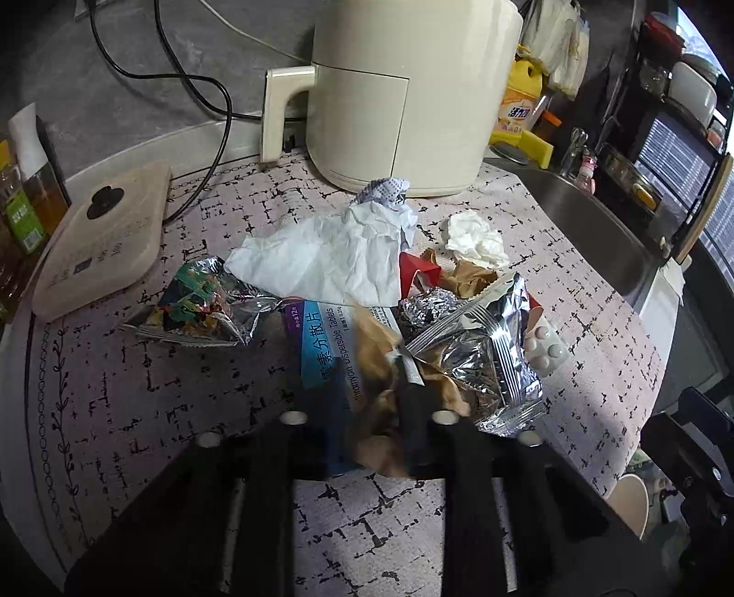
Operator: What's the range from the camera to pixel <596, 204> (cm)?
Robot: 45.9 centimetres
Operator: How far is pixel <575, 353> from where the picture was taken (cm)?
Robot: 19.9 centimetres
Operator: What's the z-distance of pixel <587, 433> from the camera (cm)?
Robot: 15.2 centimetres
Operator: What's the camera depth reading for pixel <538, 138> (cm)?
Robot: 46.9 centimetres
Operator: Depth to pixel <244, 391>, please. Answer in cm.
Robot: 15.4 centimetres
